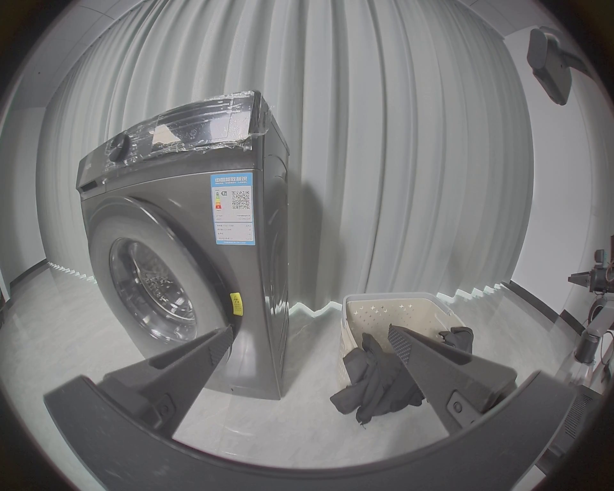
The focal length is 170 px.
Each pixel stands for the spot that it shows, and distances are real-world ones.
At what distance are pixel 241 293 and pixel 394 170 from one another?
86.8 cm

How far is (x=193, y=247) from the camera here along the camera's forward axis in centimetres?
24.5

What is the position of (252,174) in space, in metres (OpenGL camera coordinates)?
(-0.077, 0.102, -0.222)

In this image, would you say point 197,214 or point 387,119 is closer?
point 197,214

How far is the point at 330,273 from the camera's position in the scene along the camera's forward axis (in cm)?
90.6

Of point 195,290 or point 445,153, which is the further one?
point 445,153

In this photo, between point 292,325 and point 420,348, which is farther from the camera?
point 292,325

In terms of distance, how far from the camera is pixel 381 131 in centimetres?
63.0

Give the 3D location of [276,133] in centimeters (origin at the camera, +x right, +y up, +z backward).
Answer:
(-6.6, 25.0, -32.5)

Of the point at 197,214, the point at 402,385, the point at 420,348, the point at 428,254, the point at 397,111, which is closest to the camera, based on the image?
the point at 420,348

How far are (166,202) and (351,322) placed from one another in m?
0.662

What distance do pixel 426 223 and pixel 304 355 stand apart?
3.076 feet

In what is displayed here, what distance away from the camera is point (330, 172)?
70.8 centimetres

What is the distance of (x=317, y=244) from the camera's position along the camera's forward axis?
821 millimetres

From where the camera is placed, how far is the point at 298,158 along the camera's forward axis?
731 mm

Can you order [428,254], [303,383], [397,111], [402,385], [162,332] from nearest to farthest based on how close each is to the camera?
[402,385], [162,332], [303,383], [397,111], [428,254]

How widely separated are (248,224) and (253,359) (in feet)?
1.132

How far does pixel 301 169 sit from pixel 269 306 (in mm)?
659

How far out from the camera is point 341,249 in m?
0.909

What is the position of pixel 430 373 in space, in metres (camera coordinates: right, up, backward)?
(0.057, -0.059, -0.053)

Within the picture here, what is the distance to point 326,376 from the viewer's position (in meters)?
0.575

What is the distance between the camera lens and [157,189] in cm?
22.1

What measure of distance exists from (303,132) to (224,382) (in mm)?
1072
